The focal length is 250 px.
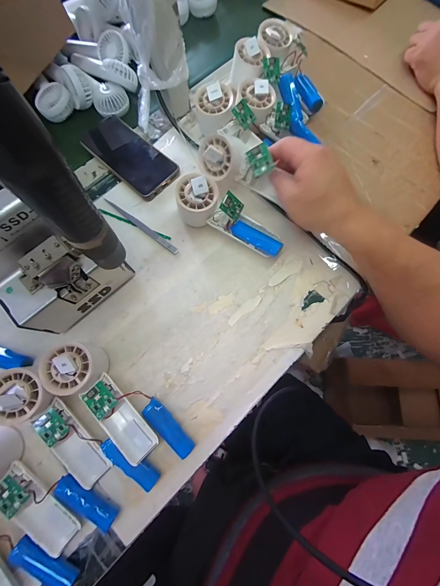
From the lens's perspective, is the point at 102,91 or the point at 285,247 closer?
the point at 285,247

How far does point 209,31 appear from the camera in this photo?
0.522 m

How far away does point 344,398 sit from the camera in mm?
809

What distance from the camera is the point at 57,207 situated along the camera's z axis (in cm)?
17.4

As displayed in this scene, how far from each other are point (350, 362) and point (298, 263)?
0.621 meters

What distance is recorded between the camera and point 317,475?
1.177 feet

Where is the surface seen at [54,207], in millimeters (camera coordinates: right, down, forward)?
(-112, -58, 172)

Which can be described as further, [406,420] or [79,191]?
[406,420]

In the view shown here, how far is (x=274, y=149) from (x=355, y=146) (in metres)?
0.206

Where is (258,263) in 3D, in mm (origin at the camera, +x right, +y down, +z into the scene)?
(56, -43, 367)

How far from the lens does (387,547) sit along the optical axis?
0.195 meters

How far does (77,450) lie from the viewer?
294mm

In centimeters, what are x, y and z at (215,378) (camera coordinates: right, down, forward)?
(-0.6, 11.1, 32.5)

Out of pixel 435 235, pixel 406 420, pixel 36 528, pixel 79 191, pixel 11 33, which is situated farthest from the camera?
pixel 406 420

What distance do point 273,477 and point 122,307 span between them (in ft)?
1.025

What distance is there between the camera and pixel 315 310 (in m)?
0.349

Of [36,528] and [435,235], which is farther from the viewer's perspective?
[435,235]

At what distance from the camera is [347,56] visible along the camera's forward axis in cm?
47.7

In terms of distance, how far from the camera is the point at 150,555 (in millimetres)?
451

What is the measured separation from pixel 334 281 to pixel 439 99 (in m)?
0.373

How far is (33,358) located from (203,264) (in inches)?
9.95

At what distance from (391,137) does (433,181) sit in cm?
9.9

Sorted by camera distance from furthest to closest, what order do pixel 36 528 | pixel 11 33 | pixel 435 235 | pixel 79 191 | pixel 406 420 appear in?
pixel 406 420
pixel 435 235
pixel 11 33
pixel 36 528
pixel 79 191
